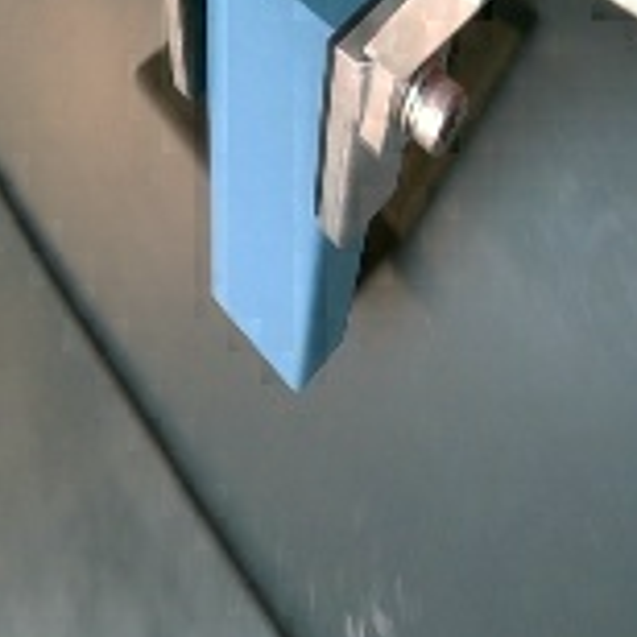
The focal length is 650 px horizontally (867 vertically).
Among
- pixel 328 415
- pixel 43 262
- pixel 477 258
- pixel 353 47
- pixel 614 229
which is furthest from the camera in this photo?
pixel 43 262

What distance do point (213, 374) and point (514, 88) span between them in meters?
0.169

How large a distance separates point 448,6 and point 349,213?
0.036m

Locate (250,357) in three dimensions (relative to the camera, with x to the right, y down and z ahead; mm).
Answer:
(-33, 14, 306)

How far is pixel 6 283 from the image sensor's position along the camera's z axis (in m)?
0.348

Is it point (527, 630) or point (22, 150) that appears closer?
point (527, 630)

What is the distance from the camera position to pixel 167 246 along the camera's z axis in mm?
320

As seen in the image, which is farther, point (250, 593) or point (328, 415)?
point (250, 593)

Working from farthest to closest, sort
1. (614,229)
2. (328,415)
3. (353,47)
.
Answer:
(328,415) → (614,229) → (353,47)

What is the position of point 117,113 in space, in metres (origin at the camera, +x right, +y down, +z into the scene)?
(-0.104, -0.080, 0.322)

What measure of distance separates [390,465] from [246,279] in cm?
12.8

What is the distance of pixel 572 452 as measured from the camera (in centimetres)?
24.7

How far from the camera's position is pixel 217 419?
1.052ft

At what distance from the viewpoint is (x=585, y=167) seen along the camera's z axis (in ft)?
0.756

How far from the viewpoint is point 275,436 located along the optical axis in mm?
307

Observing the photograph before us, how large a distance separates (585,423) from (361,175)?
0.515ft

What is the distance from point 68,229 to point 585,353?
26.4 centimetres

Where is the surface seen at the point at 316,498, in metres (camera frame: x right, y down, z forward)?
(-0.002, 0.061, 0.301)

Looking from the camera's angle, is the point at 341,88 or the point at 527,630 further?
the point at 527,630

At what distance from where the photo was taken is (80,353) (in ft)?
1.113

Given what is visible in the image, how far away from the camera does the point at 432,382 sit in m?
0.268

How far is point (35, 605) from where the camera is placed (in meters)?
0.304

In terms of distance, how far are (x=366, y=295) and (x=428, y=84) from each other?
0.172 metres
